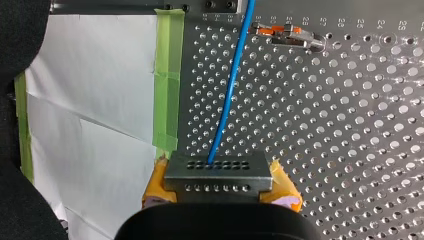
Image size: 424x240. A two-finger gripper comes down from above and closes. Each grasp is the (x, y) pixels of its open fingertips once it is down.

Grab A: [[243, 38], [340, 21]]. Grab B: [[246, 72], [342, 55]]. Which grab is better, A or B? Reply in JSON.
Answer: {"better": "A", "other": "misses"}

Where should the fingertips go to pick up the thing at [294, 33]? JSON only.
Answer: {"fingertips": [[285, 52], [291, 13]]}

